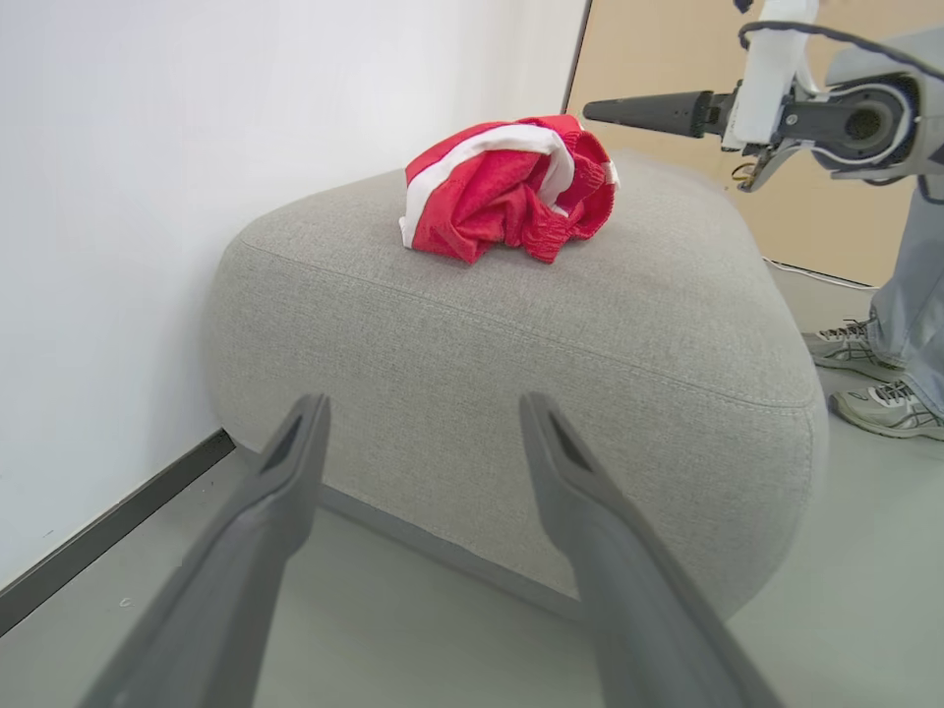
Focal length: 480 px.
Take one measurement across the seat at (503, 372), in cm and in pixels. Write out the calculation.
Real size ≈ 53.1 cm
Edges: (200, 348), (823, 399)
Apparent size = √((823 - 200)² + (399 - 348)²) = 625 px
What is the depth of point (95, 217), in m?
0.390
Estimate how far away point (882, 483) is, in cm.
77.6
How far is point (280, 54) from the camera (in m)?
0.504
